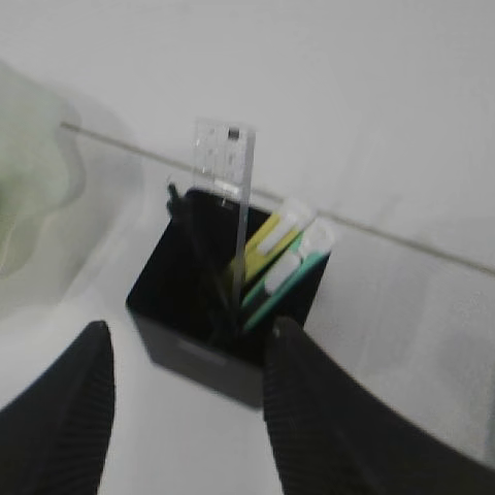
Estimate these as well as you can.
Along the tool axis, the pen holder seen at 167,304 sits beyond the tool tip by 0.117 m.
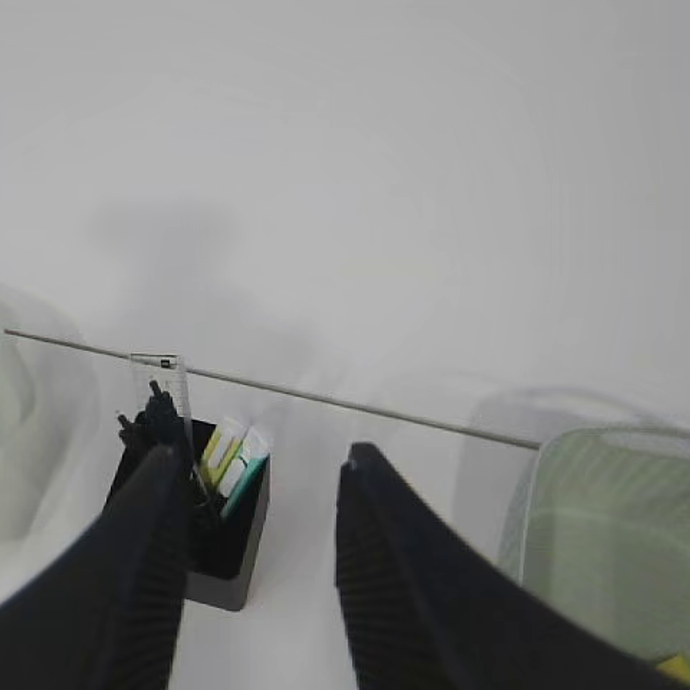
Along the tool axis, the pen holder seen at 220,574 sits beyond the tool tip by 0.164 m.
